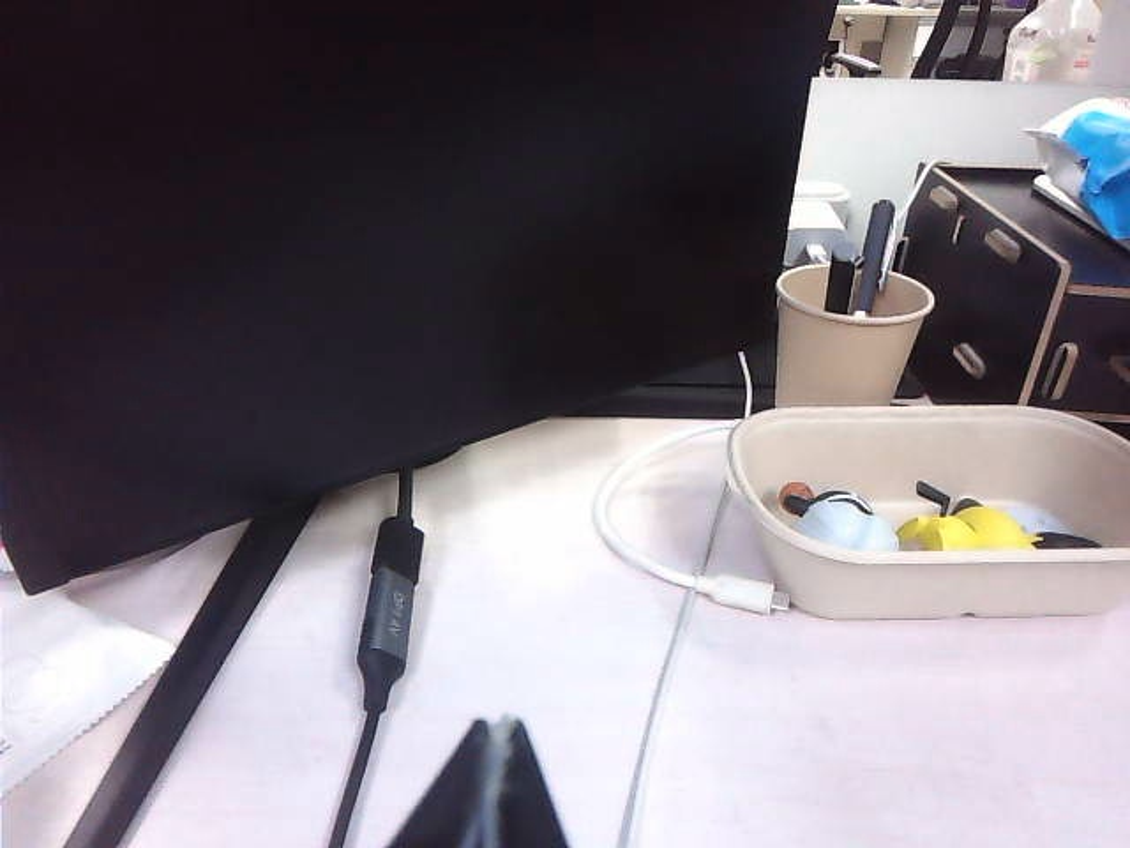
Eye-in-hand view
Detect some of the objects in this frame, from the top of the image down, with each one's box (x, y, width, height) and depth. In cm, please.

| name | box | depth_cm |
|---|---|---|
| black monitor | [0, 0, 833, 592] | 27.2 |
| clear plastic bag | [1003, 0, 99, 83] | 79.3 |
| blue white wipes package | [1028, 97, 102, 145] | 41.8 |
| black drawer organizer | [900, 164, 230, 269] | 38.6 |
| black pen | [853, 200, 42, 116] | 42.0 |
| beige paper cup | [775, 265, 159, 141] | 40.0 |
| white USB cable | [591, 353, 198, 262] | 33.7 |
| beige plastic tray | [729, 406, 401, 212] | 38.2 |
| black cable adapter | [330, 470, 94, 378] | 29.9 |
| yellow toy figure | [897, 481, 143, 70] | 34.7 |
| light blue toy figure | [780, 484, 119, 67] | 33.8 |
| white plastic packet | [0, 590, 173, 207] | 30.5 |

